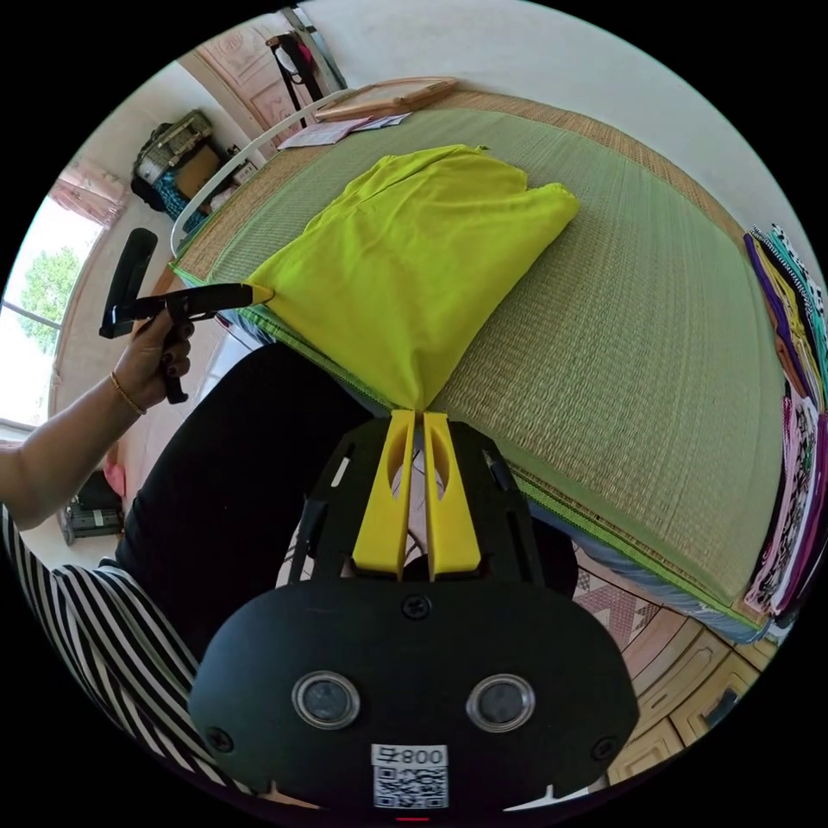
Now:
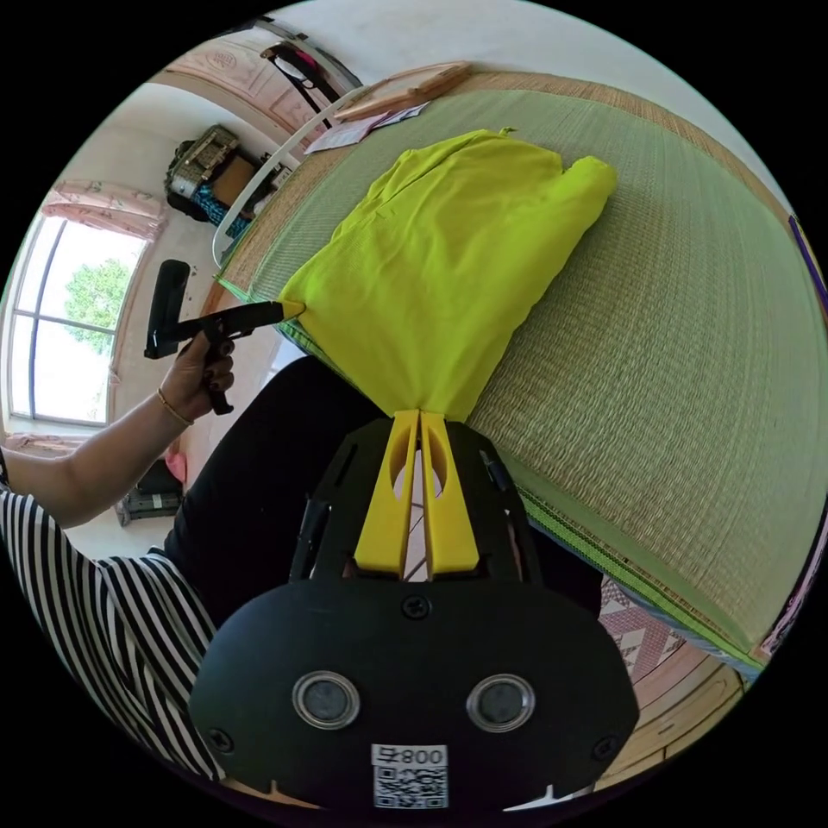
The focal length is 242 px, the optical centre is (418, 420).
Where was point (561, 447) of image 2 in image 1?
[530, 419]
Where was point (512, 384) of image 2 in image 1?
[484, 367]
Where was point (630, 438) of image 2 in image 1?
[587, 411]
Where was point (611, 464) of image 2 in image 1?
[573, 433]
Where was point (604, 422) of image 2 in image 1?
[564, 397]
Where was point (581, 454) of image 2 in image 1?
[547, 425]
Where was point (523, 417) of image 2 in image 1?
[495, 394]
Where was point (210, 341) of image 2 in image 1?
[173, 320]
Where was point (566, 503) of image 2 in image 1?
[538, 468]
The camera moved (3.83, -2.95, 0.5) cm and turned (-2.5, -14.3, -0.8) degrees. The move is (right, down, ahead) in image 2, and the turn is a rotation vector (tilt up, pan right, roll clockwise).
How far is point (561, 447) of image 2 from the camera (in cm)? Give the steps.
Match in image 1: (530, 419)
Lens distortion: too large to triangulate
Depth by eye ≈ 17.7 cm
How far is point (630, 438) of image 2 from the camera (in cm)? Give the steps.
Match in image 1: (587, 411)
Lens distortion: too large to triangulate
Depth by eye ≈ 15.4 cm
